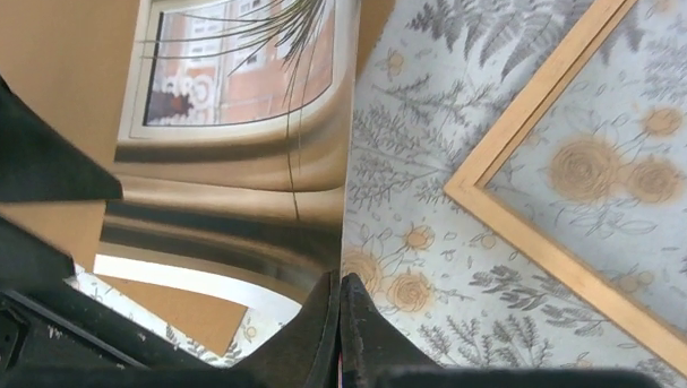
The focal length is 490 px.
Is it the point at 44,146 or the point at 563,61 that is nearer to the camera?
the point at 44,146

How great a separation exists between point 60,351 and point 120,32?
28.7 centimetres

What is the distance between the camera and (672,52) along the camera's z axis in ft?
1.050

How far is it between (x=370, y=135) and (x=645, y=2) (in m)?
0.202

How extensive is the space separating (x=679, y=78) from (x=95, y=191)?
0.366m

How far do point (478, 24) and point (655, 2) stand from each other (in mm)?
114

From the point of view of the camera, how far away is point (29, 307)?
17.04 inches

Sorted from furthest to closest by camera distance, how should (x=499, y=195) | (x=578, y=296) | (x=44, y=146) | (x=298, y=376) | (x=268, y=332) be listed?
1. (x=268, y=332)
2. (x=499, y=195)
3. (x=578, y=296)
4. (x=44, y=146)
5. (x=298, y=376)

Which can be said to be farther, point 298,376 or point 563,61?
point 563,61

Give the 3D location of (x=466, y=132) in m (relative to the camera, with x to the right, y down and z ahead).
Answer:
(0.087, -0.043, 0.348)

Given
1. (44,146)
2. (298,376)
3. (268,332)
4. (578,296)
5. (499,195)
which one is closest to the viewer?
(298,376)

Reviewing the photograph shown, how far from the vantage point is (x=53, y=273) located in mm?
193

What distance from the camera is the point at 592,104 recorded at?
32.8cm

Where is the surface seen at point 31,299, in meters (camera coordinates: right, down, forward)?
(-0.284, 0.096, 0.436)

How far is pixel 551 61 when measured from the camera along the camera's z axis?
321mm

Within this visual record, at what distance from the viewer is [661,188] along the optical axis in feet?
1.012

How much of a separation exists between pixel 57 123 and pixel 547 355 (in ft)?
1.483

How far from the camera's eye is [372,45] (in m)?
0.378

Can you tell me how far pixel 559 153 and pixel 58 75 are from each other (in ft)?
1.437

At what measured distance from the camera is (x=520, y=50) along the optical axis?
34.8cm

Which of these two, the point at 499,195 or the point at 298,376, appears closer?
the point at 298,376

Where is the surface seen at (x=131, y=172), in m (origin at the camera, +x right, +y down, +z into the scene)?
(-0.119, -0.012, 0.276)

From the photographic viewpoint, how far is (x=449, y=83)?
1.172 feet
